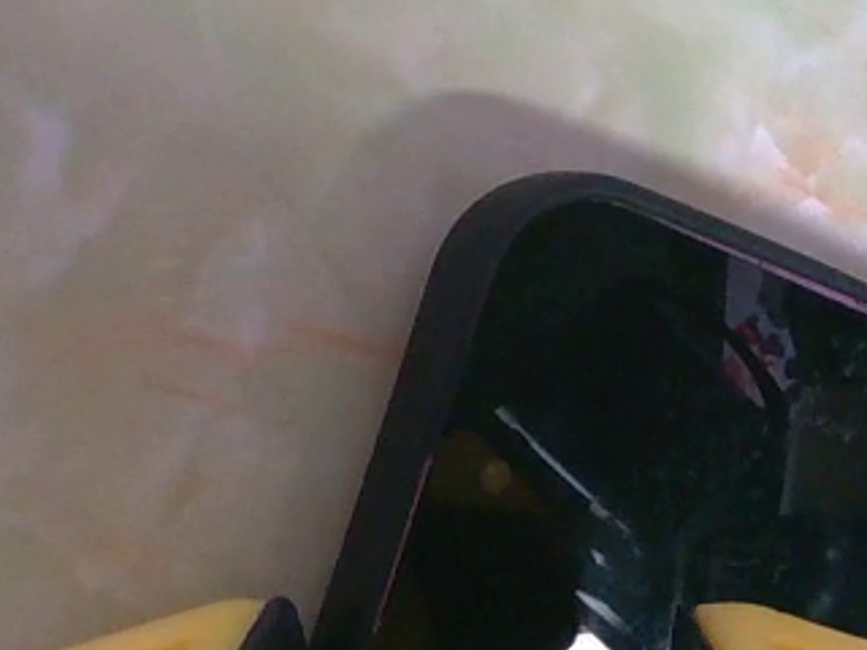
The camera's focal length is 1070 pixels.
Please tell me how far I should go up or down in the gripper frame to center on the phone.
up by 0.9 cm
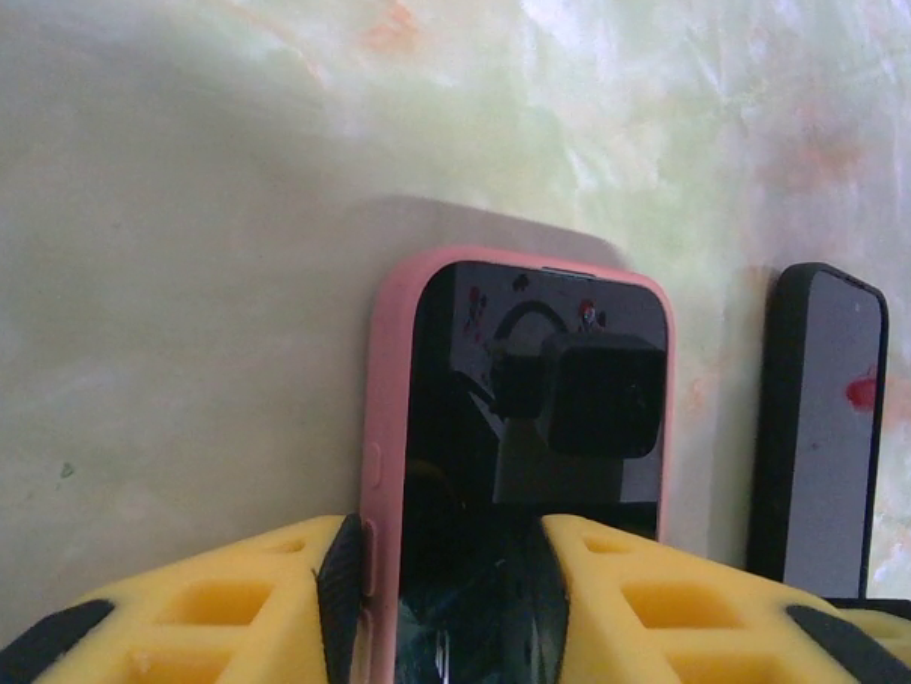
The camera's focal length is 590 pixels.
Please tell me how far I should go up or down in the gripper frame to center on the pink phone case at (395,314).
up by 2.8 cm
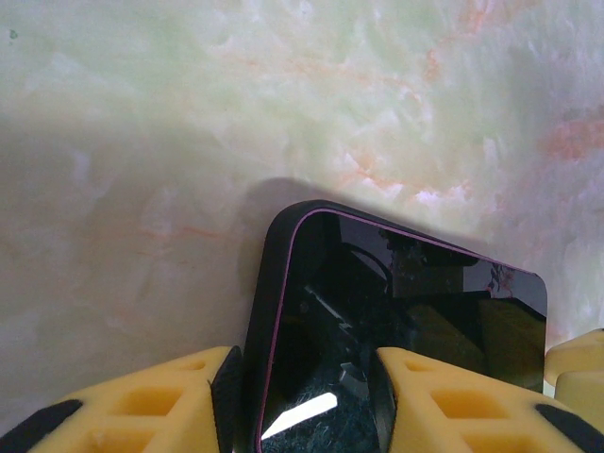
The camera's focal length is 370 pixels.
Please tell me how far I should go up or down in the gripper frame to center on the phone.
up by 0.4 cm
